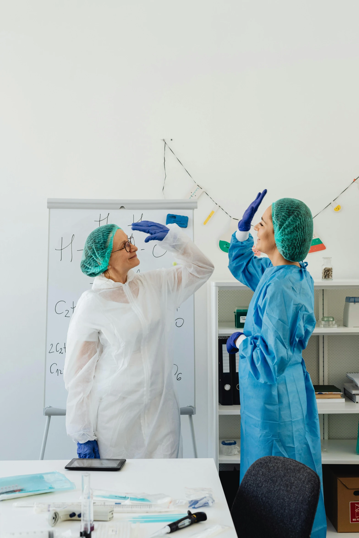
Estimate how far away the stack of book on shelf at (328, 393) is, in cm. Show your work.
Edges: (314, 392), (342, 392)
Actual size ≈ 16.4 cm
Apparent size = 342 − 314 = 28 px
Focal length ≈ 410 px
Depth = focal length × actual size / apparent size = 410 × 16.4 / 28 = 240.1 cm
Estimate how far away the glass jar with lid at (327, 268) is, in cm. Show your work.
Edges: (327, 257), (327, 279)
Actual size ≈ 14.3 cm
Apparent size = 279 − 257 = 22 px
Depth = focal length × actual size / apparent size = 410 × 14.3 / 22 = 266.5 cm
